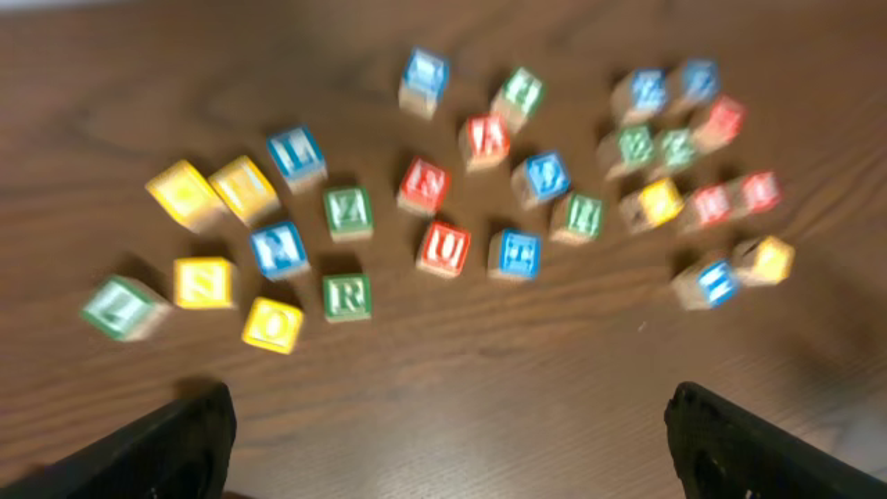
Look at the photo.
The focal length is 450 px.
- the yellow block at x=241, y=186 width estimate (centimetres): 2.9
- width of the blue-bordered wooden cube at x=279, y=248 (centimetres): 3.0
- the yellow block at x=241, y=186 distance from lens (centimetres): 30.2
